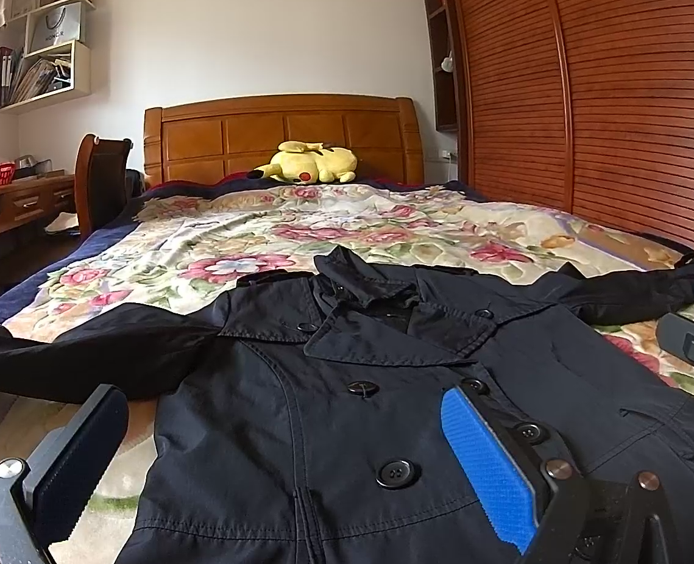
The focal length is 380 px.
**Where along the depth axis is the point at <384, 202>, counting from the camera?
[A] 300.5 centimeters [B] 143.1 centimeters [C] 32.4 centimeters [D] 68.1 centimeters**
[B]

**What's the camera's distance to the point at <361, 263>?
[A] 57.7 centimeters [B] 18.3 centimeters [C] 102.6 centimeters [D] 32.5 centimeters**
[A]

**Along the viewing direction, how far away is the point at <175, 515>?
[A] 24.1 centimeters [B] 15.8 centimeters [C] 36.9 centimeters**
[B]

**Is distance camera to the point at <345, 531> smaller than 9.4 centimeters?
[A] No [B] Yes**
[A]

